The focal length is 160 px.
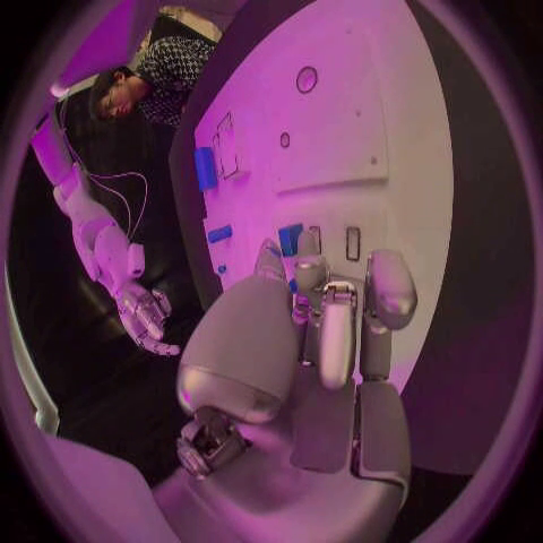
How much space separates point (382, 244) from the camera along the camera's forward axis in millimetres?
100

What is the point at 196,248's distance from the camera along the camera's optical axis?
442mm

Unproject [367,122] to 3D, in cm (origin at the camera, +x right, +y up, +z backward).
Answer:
(6.6, 8.5, -7.7)

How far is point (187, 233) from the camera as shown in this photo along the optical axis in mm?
477

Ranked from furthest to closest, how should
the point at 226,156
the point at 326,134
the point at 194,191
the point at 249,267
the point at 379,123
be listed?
the point at 194,191
the point at 249,267
the point at 226,156
the point at 326,134
the point at 379,123

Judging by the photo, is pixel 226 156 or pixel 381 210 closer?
pixel 381 210

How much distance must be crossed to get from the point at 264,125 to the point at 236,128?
4.0 cm

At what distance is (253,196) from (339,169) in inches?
4.52

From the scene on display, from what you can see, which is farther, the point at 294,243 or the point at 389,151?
the point at 294,243

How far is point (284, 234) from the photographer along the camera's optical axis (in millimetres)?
135

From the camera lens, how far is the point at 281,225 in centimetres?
16.7

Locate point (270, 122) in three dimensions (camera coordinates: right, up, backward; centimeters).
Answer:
(-0.3, 12.4, -13.1)

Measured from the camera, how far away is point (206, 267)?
417mm

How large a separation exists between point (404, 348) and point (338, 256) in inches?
3.93

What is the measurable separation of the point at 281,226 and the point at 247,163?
8.0cm

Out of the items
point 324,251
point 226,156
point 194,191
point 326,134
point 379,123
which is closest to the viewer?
point 379,123

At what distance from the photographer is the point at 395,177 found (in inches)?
3.16

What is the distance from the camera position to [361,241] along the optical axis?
11.0 cm

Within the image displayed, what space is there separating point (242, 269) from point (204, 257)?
0.216 meters

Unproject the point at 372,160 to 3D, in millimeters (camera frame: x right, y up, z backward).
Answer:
(70, 63, -84)

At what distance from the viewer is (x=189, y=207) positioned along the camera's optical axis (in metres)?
0.396

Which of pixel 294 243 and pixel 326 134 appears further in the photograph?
pixel 294 243

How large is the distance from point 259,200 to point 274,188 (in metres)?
0.034
